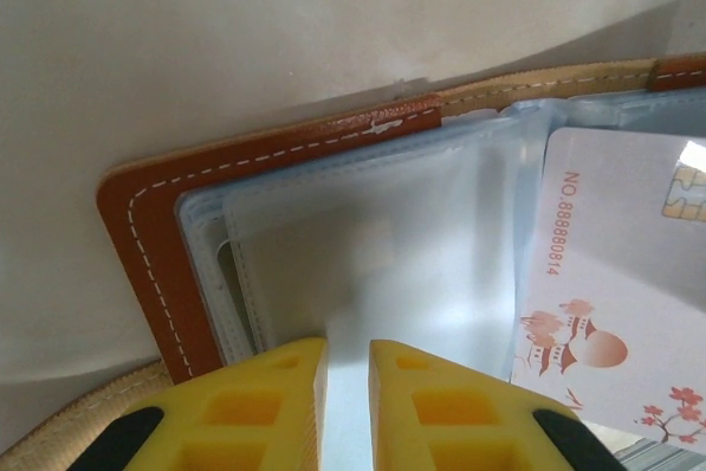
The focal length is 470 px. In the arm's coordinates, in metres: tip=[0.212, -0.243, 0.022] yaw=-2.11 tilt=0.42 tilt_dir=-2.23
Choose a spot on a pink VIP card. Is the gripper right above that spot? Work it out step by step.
Pink VIP card: pixel (623, 340)
Going straight down, the gripper lands at: (340, 348)
Offset right in the image ≈ 0.063 m
Offset up in the image ≈ -0.006 m
Image right, in the arm's axes = (cos(yaw), sin(yaw)) = (cos(-2.11), sin(-2.11)) = (-0.513, -0.858)
Image up, in the arm's axes = (-sin(yaw), cos(yaw)) = (0.858, -0.513)
Move = offset right * image right + offset up * image up = 0.063 * (-0.513, -0.858) + (-0.006) * (0.858, -0.513) = (-0.037, -0.051) m
Goal = tip + move = (0.212, -0.243) + (-0.037, -0.051) = (0.175, -0.294) m
Distance to move = sqrt((-0.037)^2 + (-0.051)^2) = 0.063 m
Lined up (within 0.02 m)? 0.063 >= 0.02, so no
